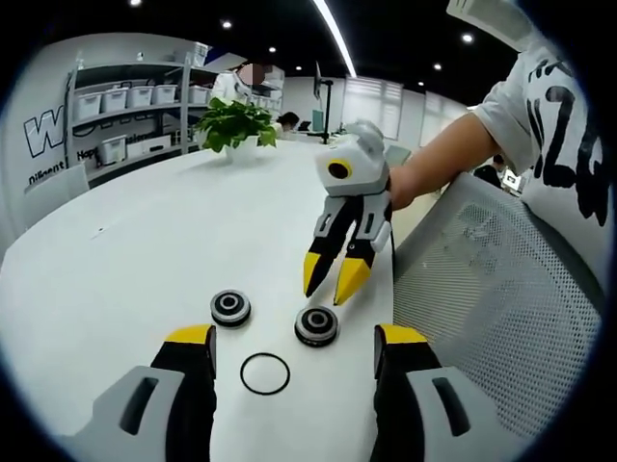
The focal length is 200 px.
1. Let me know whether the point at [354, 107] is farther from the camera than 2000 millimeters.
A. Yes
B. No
A
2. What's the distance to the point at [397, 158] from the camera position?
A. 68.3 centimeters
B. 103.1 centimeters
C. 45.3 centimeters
B
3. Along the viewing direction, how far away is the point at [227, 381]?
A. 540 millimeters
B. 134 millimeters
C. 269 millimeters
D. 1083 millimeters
B
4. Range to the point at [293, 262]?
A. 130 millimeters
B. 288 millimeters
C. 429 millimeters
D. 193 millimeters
B
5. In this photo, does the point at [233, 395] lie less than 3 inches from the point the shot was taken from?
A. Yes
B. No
B
